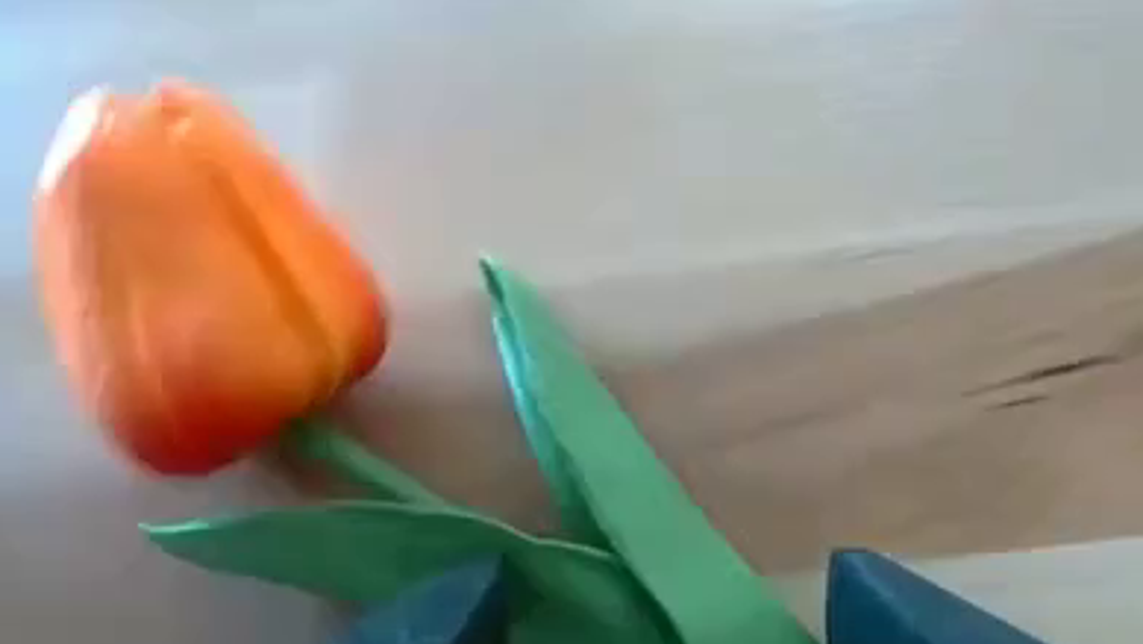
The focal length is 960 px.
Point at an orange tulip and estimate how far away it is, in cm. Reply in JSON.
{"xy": [198, 269], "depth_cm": 10.6}
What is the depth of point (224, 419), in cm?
10.7
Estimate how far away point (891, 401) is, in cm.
12.4
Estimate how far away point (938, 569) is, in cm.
11.7
